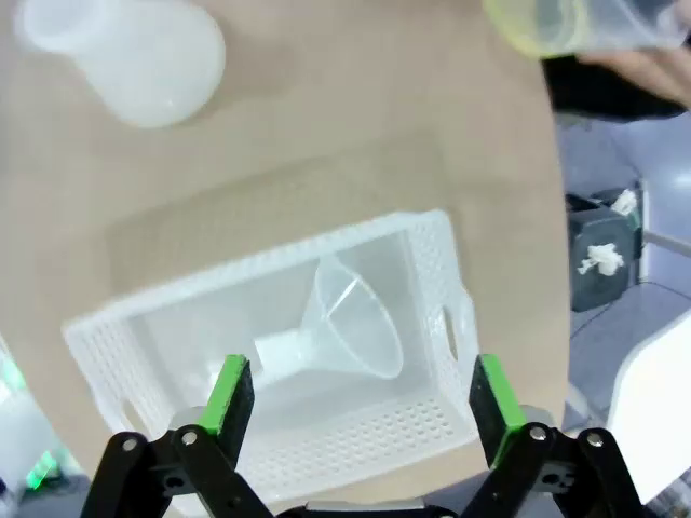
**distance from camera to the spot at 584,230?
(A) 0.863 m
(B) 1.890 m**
A

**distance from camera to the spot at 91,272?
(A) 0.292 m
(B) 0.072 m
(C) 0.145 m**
A

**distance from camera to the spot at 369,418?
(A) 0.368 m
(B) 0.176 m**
A

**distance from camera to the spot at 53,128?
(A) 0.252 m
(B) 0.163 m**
A

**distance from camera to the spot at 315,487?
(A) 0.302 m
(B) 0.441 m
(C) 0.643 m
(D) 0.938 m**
A

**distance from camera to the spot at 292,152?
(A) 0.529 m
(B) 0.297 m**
B

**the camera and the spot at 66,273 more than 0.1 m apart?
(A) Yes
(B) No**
A

